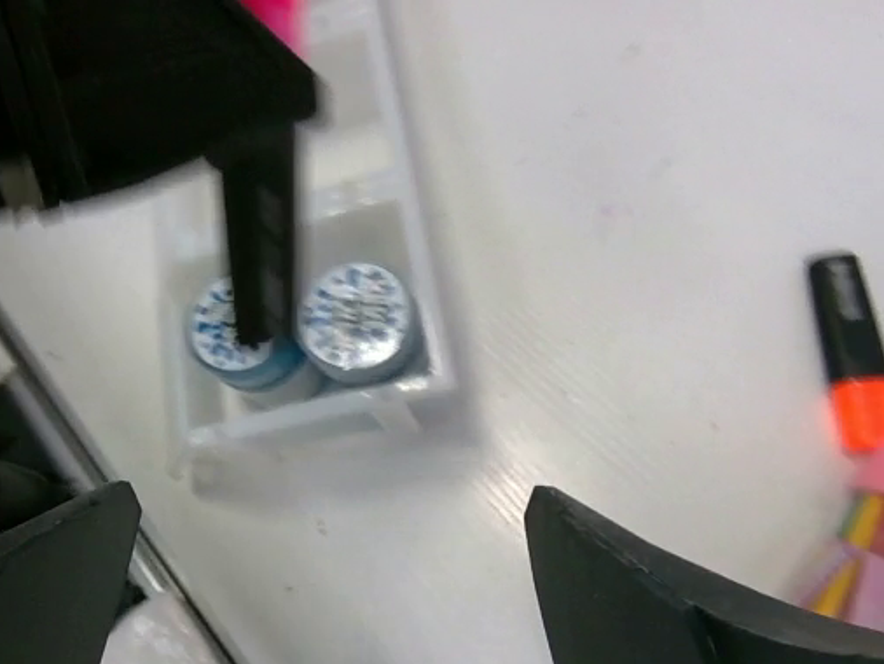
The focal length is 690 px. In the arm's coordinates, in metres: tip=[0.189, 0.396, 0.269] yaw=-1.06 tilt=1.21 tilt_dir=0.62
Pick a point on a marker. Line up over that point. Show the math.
Marker: pixel (856, 366)
Spot straight below the gripper: (476, 589)
Offset right in the picture ~ 0.196 m
Offset up in the picture ~ 0.103 m
Picture right, in the arm's axes = (cos(yaw), sin(yaw)) = (cos(-1.06), sin(-1.06)) = (0.489, -0.872)
Picture up, in the arm's axes = (-sin(yaw), cos(yaw)) = (0.872, 0.489)
Move = offset right * picture right + offset up * picture up = 0.196 * (0.489, -0.872) + 0.103 * (0.872, 0.489) = (0.186, -0.121) m
Target = tip + move = (0.189, 0.396) + (0.186, -0.121) = (0.375, 0.275) m
Distance to move = sqrt(0.186**2 + (-0.121)**2) = 0.222 m
Lined up already (within 0.02 m)? 0.222 >= 0.02, so no
